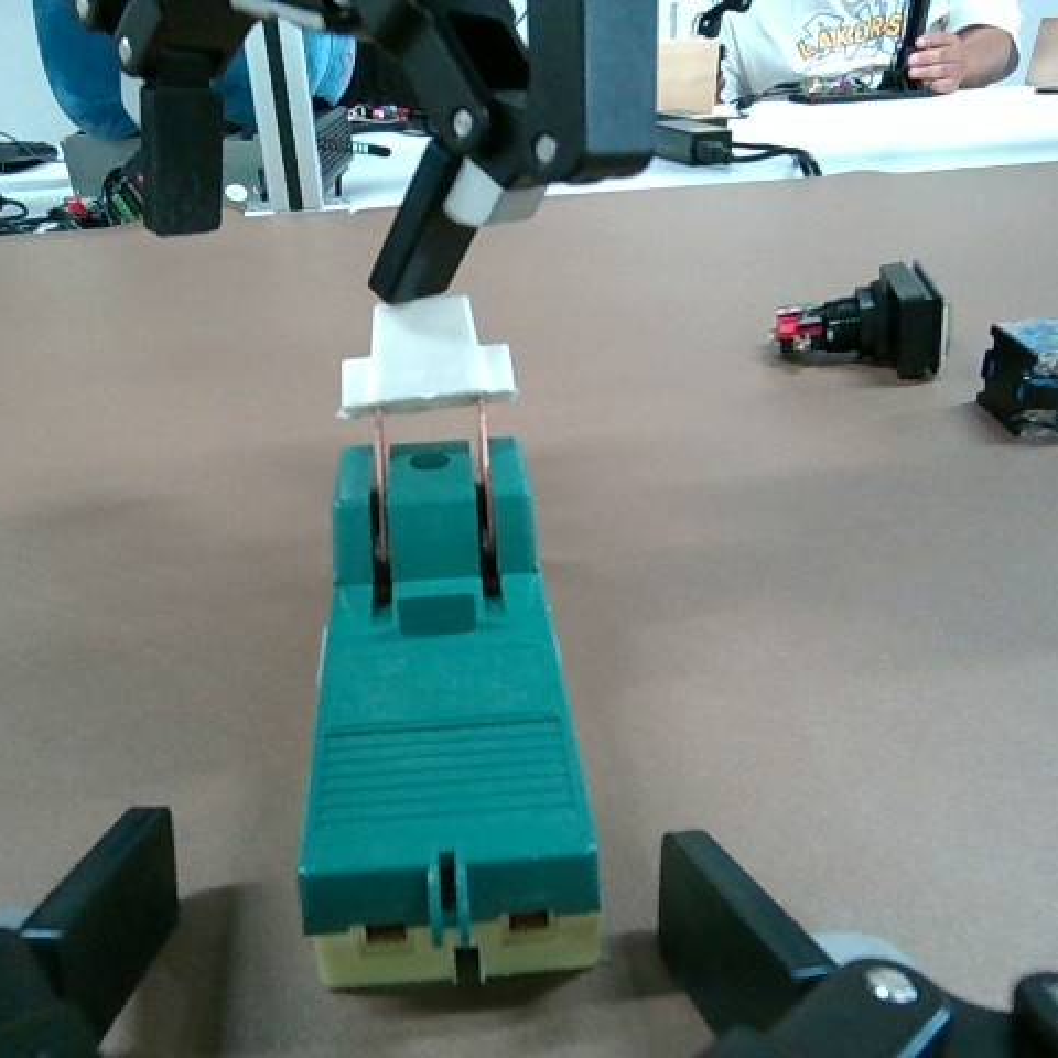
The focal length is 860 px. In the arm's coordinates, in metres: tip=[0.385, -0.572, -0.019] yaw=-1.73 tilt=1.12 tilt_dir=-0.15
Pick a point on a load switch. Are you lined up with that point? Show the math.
Load switch: pixel (441, 706)
Spot straight below the gripper: (427, 861)
Error right in the picture ≈ 0.005 m
Error up in the picture ≈ 0.000 m
Picture right, in the arm's axes = (cos(yaw), sin(yaw)) = (cos(-1.73), sin(-1.73)) = (-0.159, -0.987)
Picture up, in the arm's axes = (-sin(yaw), cos(yaw)) = (0.987, -0.159)
Move = error right × picture right + error up × picture up = 0.005 × (-0.159, -0.987) + 0.000 × (0.987, -0.159) = (-0.001, -0.005) m
Goal = tip + move = (0.385, -0.572) + (-0.001, -0.005) = (0.384, -0.577) m
Length of the move = √((-0.001)² + (-0.005)²) = 0.005 m
Lined up (within 0.02 m)? 0.005 < 0.02, so yes
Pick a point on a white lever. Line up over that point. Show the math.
White lever: pixel (426, 360)
Spot straight below the gripper: (427, 861)
Error right in the picture ≈ 0.002 m
Error up in the picture ≈ 0.083 m
Picture right, in the arm's axes = (cos(yaw), sin(yaw)) = (cos(-1.73), sin(-1.73)) = (-0.159, -0.987)
Picture up, in the arm's axes = (-sin(yaw), cos(yaw)) = (0.987, -0.159)
Move = error right × picture right + error up × picture up = 0.002 × (-0.159, -0.987) + 0.083 × (0.987, -0.159) = (0.082, -0.015) m
Goal = tip + move = (0.385, -0.572) + (0.082, -0.015) = (0.467, -0.587) m
Length of the move = √(0.082² + (-0.015)²) = 0.083 m
Already lined up (within 0.02 m)? 0.083 ≥ 0.02, so no
